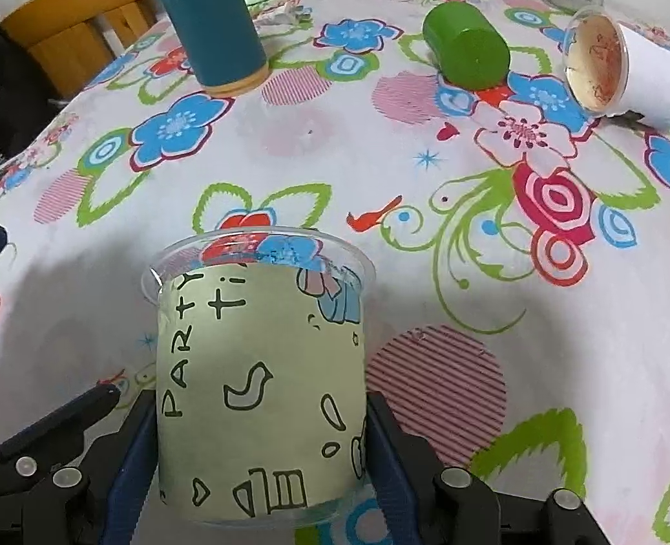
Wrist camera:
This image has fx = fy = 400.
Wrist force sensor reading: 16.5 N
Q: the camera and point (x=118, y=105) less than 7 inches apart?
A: No
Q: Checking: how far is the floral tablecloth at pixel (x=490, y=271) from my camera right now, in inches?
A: 6.5 inches
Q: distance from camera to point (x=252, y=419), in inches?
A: 3.3 inches
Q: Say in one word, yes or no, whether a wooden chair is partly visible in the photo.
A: Yes
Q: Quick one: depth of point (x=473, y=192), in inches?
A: 7.5 inches
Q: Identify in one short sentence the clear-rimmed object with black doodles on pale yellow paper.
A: It is a plastic cup with a decorated paper wrap.
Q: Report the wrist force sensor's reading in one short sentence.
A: The wrist force sensor reads 16.5 N.
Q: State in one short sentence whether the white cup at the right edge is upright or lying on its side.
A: The white cup is lying on its side.
